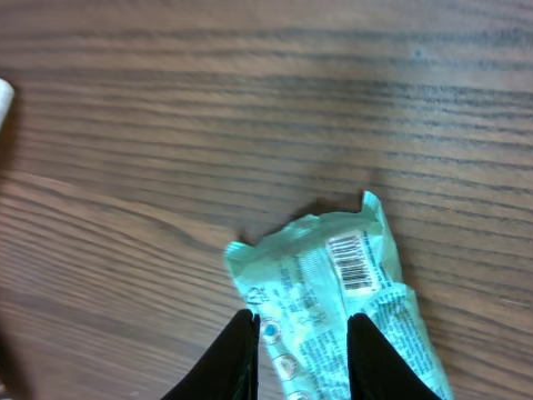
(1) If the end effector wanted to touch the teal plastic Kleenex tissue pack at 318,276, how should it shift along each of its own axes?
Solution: right 0.002 m, down 0.029 m, forward 0.063 m
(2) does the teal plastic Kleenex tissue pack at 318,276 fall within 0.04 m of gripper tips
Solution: no
